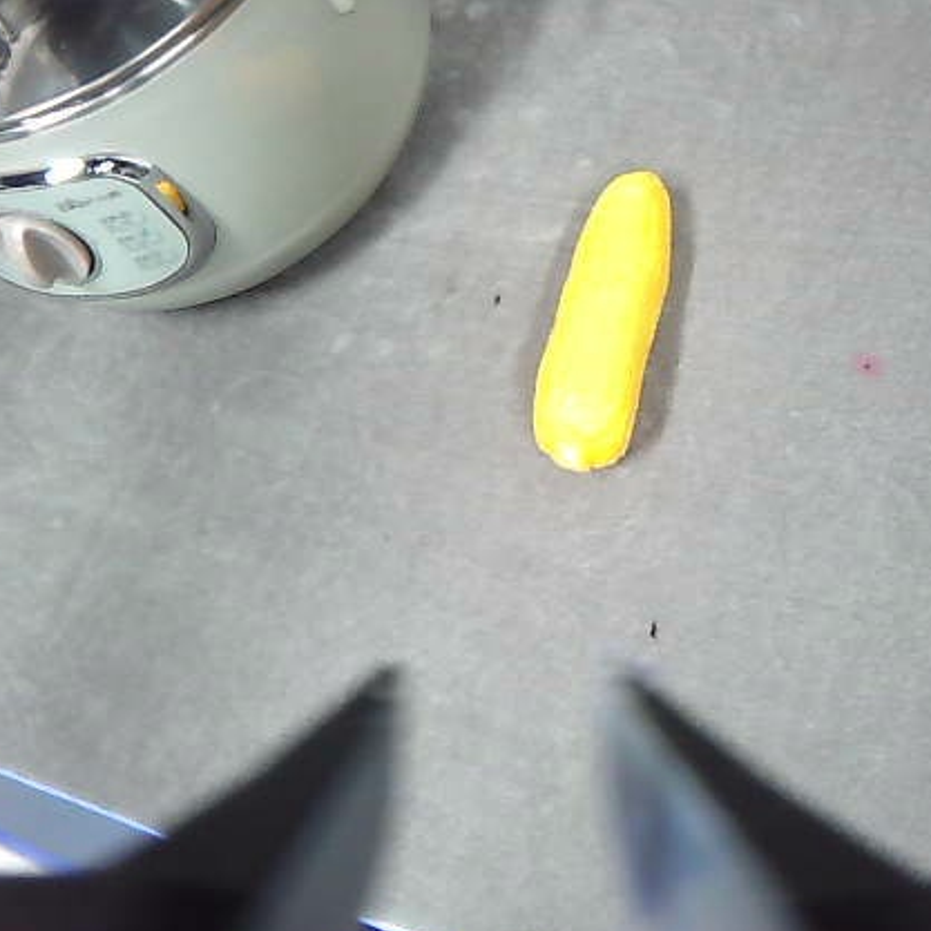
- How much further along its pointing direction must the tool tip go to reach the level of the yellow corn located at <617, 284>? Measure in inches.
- It's 11.8in.
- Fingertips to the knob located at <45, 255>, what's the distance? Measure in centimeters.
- Looks like 35.6cm.
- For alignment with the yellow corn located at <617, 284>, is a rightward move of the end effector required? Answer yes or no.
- Yes
